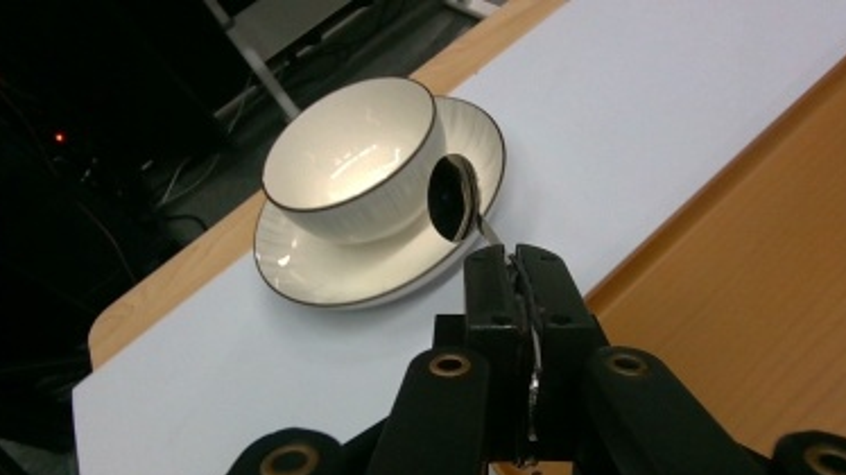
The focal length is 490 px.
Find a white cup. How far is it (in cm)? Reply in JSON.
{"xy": [356, 152], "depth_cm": 34.0}
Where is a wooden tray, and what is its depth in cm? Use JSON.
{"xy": [779, 292], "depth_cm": 22.6}
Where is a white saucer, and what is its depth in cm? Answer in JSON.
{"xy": [335, 277], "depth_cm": 31.9}
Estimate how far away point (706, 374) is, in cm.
21.7
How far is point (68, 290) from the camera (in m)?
1.17
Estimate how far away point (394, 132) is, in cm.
33.3
